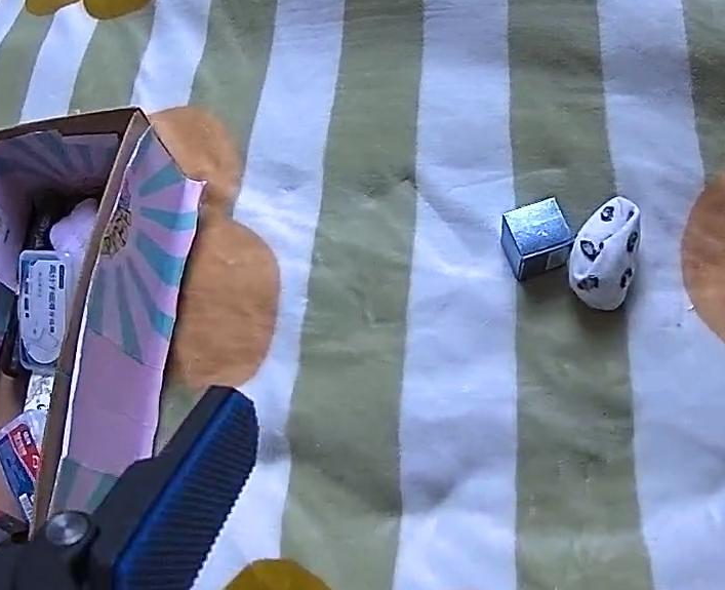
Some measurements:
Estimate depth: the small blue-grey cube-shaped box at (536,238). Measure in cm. The camera is 37.8 cm from the small blue-grey cube-shaped box at (536,238).
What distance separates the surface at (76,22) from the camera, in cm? Its depth is about 56.8 cm.
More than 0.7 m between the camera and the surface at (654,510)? no
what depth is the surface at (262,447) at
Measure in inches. The surface at (262,447) sits about 15.9 in away.
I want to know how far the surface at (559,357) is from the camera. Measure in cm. 37.7 cm, roughly.
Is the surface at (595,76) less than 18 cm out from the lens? no
